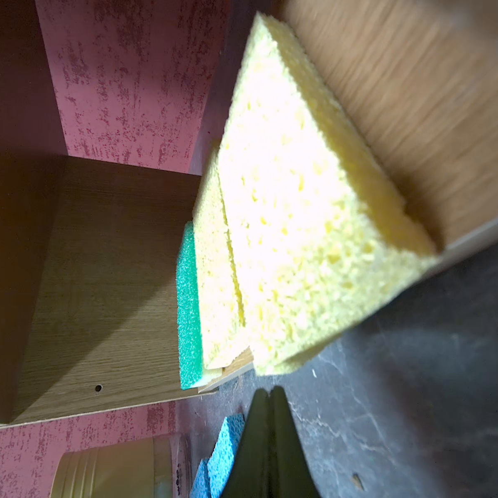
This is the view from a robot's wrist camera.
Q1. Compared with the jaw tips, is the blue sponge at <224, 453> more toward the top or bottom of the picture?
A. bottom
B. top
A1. A. bottom

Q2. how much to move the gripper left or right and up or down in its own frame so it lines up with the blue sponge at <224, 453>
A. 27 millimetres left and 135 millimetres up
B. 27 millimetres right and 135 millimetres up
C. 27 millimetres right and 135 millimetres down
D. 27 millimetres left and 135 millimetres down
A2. D. 27 millimetres left and 135 millimetres down

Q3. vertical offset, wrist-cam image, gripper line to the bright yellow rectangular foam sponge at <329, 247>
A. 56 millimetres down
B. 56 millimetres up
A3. B. 56 millimetres up

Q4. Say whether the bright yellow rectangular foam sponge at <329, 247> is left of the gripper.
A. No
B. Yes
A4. A. No

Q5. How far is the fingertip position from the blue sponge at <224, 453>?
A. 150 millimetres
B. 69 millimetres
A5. A. 150 millimetres

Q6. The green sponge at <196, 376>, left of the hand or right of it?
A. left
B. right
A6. A. left

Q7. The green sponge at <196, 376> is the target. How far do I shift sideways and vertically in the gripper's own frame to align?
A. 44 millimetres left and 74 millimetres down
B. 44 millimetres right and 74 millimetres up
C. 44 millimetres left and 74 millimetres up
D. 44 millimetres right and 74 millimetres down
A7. A. 44 millimetres left and 74 millimetres down

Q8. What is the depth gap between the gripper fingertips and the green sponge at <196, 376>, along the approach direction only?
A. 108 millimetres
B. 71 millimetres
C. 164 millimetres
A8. B. 71 millimetres

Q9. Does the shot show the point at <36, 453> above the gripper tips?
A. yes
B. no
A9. B. no

